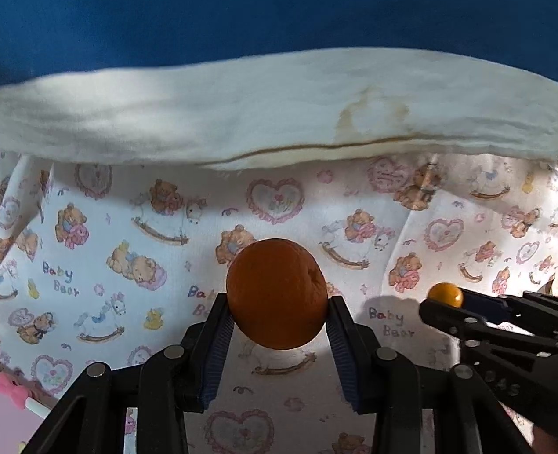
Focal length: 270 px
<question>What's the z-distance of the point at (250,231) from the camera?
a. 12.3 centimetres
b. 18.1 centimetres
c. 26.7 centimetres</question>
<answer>b. 18.1 centimetres</answer>
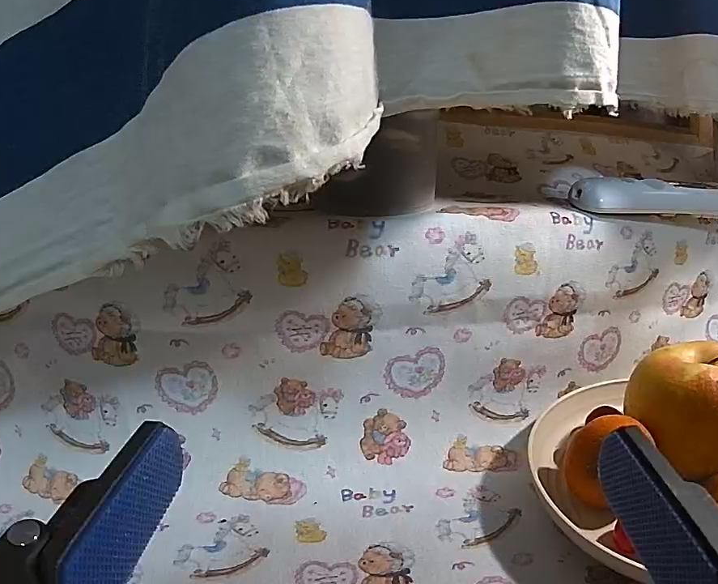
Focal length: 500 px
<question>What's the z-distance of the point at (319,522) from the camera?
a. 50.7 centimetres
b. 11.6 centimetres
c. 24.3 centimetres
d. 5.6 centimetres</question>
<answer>c. 24.3 centimetres</answer>
